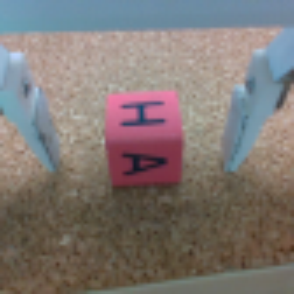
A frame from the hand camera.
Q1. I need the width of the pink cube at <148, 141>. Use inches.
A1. 1.3 inches

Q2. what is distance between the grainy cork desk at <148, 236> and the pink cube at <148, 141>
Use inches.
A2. About 1.7 inches, straight-line.

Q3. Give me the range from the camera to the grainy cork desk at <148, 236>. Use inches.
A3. It's 6.7 inches away.

